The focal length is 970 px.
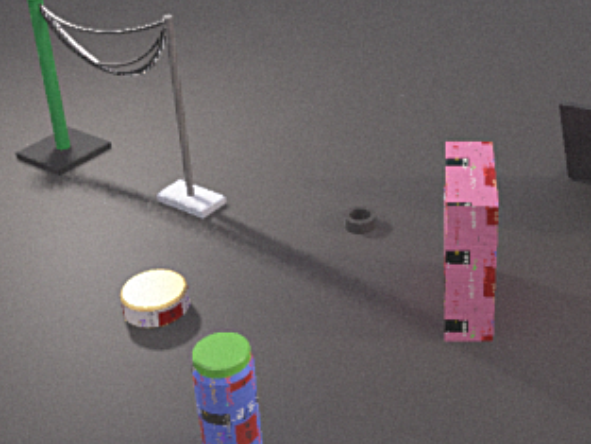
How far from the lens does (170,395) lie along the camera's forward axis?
1197 millimetres

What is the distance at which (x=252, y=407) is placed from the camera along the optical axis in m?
1.049

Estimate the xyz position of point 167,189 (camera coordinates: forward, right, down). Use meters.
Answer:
(1.566, -0.198, -0.053)

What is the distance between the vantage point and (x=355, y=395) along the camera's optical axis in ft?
3.831

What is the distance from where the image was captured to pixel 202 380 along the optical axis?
1019mm

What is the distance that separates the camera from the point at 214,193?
1.546m

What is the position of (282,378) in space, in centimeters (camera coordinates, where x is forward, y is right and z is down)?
(120.4, -1.3, 18.6)

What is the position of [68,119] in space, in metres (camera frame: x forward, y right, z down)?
(1.828, -0.407, -0.189)

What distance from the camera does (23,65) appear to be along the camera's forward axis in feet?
6.734

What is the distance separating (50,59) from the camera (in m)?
1.613

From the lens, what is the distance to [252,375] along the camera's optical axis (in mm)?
1033

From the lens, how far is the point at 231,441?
105.4cm
